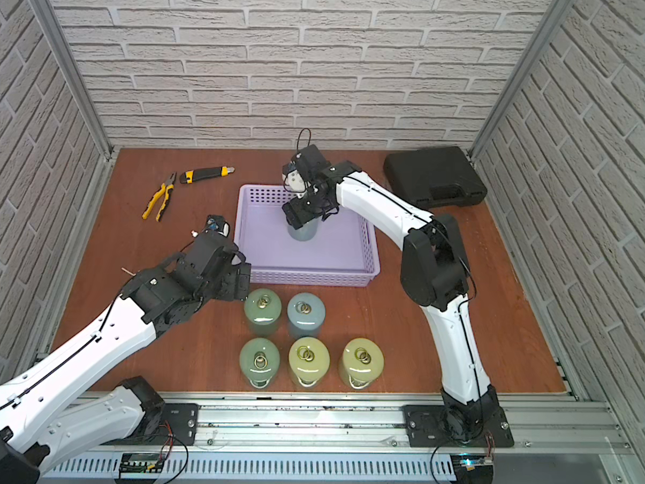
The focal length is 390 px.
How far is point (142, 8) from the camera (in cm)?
91.9
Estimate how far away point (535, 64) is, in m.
0.99
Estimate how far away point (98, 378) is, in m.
0.47
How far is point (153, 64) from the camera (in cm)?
103.7
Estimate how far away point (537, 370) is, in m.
0.83
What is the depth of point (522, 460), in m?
0.72
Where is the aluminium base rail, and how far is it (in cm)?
(230, 441), 74.7 cm
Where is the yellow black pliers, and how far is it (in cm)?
(164, 190), 110.4 cm
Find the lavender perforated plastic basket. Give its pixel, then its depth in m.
(346, 248), 1.006 m
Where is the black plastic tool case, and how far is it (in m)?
(442, 176), 1.100 m
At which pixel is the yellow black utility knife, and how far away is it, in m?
(186, 177), 1.138 m
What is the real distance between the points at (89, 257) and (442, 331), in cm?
83.5
